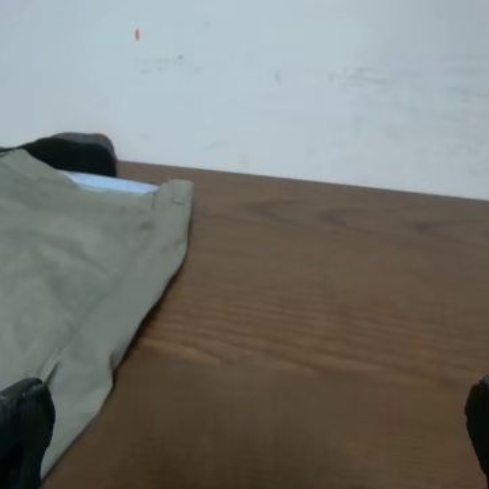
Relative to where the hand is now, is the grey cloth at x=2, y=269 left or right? Left
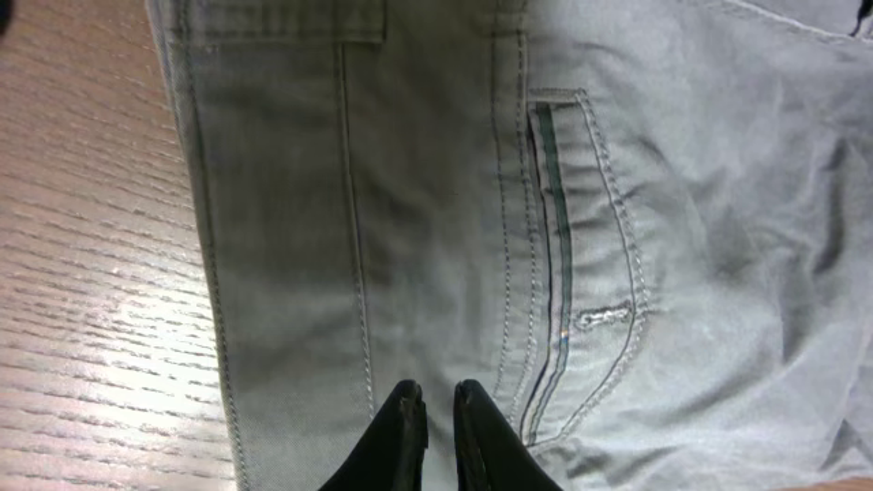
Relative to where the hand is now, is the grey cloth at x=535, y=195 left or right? Right
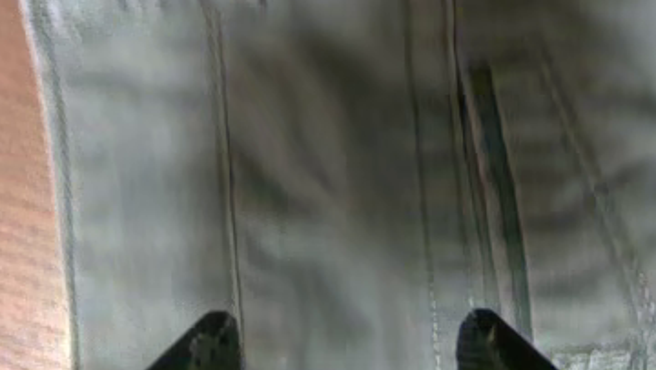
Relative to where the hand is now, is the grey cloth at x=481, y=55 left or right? Right
